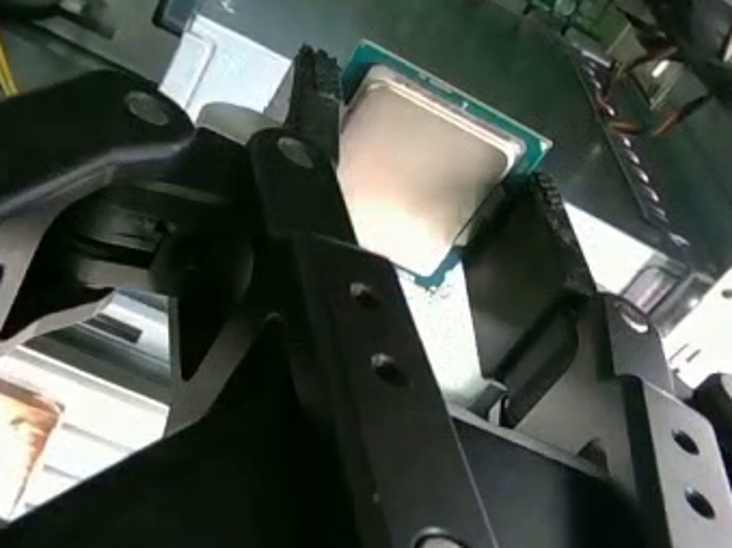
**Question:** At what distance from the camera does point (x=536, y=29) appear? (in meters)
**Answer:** 0.330m

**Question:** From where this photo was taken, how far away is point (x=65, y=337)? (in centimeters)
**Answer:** 22.7cm

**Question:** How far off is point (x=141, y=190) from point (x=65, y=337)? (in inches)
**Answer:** 5.4in

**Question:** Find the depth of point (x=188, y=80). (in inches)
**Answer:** 7.7in

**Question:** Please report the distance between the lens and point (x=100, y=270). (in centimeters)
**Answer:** 10.6cm

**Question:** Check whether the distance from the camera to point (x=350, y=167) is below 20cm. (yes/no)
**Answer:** Yes

